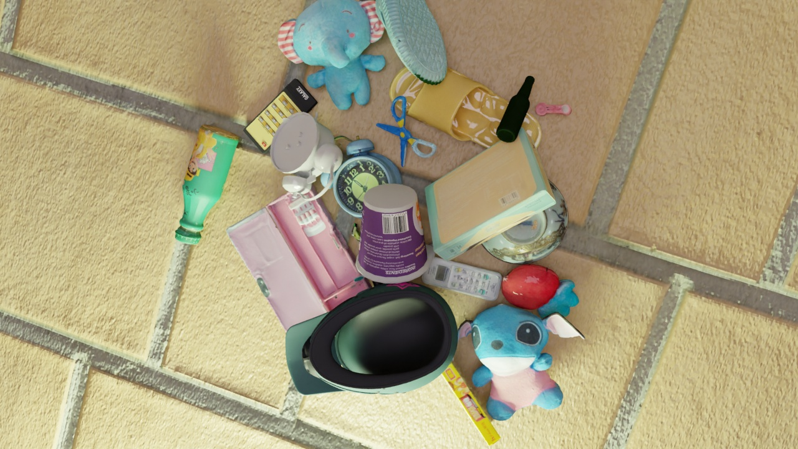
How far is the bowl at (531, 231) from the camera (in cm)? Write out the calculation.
Edge pixels: (495, 257), (562, 195)
Physical span across the view ≈ 14.8 cm
Span in pixels = √((562 - 495)² + (257 - 195)²) = 91 px
Focal length ≈ 570 px
Distance from the camera = focal length × physical span / span in pixels = 570 × 14.8 / 91 = 92.7 cm
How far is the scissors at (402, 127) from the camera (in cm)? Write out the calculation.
Edge pixels: (393, 99), (429, 157)
Physical span across the view ≈ 11.4 cm
Span in pixels = √((429 - 393)² + (157 - 99)²) = 68 px
Distance from the camera = focal length × physical span / span in pixels = 570 × 11.4 / 68 = 95.6 cm
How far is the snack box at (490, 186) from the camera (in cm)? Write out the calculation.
Edge pixels: (429, 225), (541, 166)
Physical span across the view ≈ 19.6 cm
Span in pixels = √((541 - 429)² + (225 - 166)²) = 127 px
Distance from the camera = focal length × physical span / span in pixels = 570 × 19.6 / 127 = 88.0 cm
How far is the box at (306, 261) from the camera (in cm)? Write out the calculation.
Edge pixels: (267, 204), (330, 310)
Physical span across the view ≈ 21.8 cm
Span in pixels = √((330 - 267)² + (310 - 204)²) = 123 px
Distance from the camera = focal length × physical span / span in pixels = 570 × 21.8 / 123 = 101.0 cm
